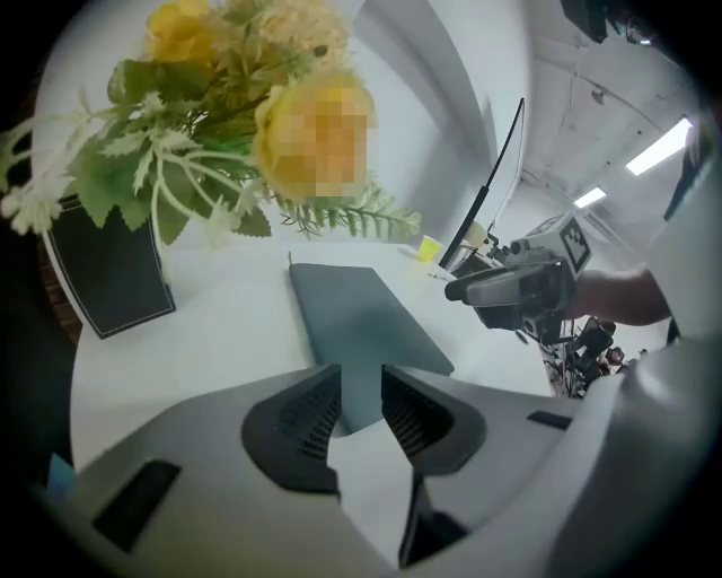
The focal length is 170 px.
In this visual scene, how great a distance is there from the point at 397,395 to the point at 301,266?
0.716 ft

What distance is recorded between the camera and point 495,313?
0.19 meters

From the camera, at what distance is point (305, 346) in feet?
0.53

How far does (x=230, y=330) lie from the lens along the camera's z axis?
0.14m

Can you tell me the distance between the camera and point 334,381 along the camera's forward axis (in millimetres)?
105

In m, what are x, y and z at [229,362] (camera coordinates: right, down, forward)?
(-0.111, 0.065, 0.117)

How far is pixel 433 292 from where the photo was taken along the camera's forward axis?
1.243ft

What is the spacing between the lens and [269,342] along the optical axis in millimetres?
149

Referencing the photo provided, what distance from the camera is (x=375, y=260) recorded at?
0.41 m

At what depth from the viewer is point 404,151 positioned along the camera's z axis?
559 millimetres

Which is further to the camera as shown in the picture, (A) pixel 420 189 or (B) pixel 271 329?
(A) pixel 420 189

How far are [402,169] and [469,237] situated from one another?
44.9 centimetres

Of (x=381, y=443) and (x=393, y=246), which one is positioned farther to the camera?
(x=393, y=246)

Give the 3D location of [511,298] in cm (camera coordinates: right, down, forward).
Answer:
(15.5, 1.2, 14.1)

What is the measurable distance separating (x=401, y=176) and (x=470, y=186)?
3.128 ft

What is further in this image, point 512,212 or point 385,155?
point 512,212

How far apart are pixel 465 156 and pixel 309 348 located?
1.33m
